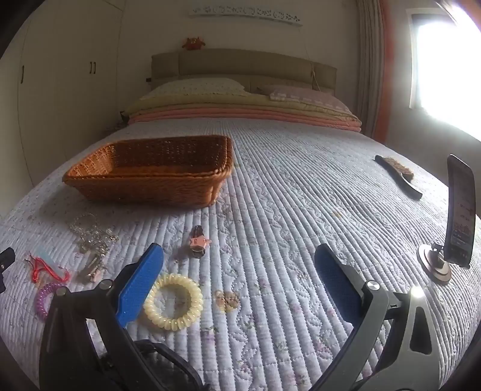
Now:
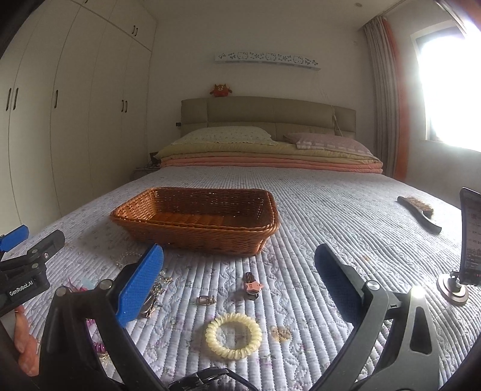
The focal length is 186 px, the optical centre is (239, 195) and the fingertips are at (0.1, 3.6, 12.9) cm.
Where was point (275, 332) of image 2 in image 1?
[220, 298]
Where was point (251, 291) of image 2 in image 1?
[195, 247]
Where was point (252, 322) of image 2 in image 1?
[193, 285]
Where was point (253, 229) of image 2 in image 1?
[199, 175]
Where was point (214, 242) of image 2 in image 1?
[161, 192]
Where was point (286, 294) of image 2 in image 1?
[238, 251]
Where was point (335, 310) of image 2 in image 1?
[296, 275]
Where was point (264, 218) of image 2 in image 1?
[217, 164]
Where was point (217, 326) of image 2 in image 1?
[156, 289]
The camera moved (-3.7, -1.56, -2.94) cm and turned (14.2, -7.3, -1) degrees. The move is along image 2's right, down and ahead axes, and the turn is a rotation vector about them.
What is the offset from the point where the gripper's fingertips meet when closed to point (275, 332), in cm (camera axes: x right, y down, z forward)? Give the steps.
In image 1: (220, 298)
Lens distortion: too large to triangulate
Depth ≈ 14.7 cm
Right of the camera ≈ 3.5 cm
Down from the camera ≈ 13.7 cm
Offset = (right, down, depth) − fingertips = (3.5, 13.7, 14.7) − (0.1, 3.6, 12.9) = (3.4, 10.1, 1.8) cm
If I closed now, would that point be between the fingertips? no
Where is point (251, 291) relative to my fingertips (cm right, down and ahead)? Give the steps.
In image 1: (195, 247)
Lens distortion: too large to triangulate
Depth ≈ 19.6 cm
Right of the camera ≈ 1.4 cm
Down from the camera ≈ 11.1 cm
Offset = (right, down, depth) − fingertips = (1.4, 11.1, 19.6) − (0.1, 3.6, 12.9) = (1.3, 7.5, 6.7) cm
If I closed now, would that point be between the fingertips? no
